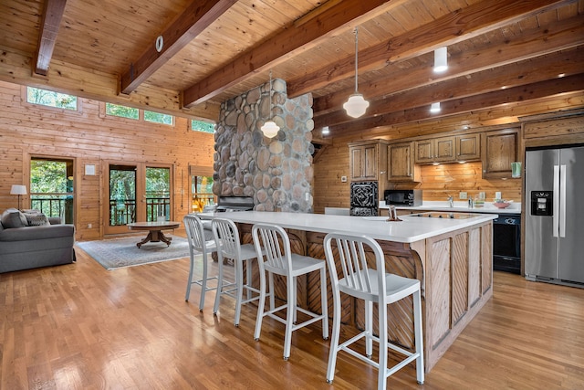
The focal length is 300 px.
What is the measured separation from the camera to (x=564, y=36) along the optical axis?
2746 mm

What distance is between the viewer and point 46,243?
4547mm

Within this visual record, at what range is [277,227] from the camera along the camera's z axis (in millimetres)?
2086

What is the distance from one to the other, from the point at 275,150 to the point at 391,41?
1.99 meters

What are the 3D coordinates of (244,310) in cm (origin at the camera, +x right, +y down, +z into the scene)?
(-48, 115, 297)

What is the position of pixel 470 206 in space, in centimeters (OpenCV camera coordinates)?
(313, 21, 523)

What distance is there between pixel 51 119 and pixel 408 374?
841 centimetres

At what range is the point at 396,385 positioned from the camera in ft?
5.90

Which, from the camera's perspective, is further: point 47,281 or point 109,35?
point 47,281

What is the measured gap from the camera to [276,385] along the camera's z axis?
5.86 feet

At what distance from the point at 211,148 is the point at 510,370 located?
911 cm

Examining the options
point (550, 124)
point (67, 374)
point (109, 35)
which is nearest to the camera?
point (67, 374)

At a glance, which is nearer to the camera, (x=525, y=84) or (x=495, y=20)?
(x=495, y=20)

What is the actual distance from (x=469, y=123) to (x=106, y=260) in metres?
6.81

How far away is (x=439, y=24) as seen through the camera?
2.68 m

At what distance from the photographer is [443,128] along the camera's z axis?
5762 millimetres

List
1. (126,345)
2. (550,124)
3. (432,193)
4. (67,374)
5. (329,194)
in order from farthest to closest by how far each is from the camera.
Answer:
(329,194)
(432,193)
(550,124)
(126,345)
(67,374)

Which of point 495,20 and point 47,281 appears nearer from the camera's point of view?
point 495,20

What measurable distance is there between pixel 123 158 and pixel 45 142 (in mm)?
1619

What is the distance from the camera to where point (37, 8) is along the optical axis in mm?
2730

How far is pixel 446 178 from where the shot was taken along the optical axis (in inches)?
224

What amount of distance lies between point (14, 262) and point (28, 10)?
11.4ft

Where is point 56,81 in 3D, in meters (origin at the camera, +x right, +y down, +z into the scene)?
(-2.99, -1.44, 3.78)
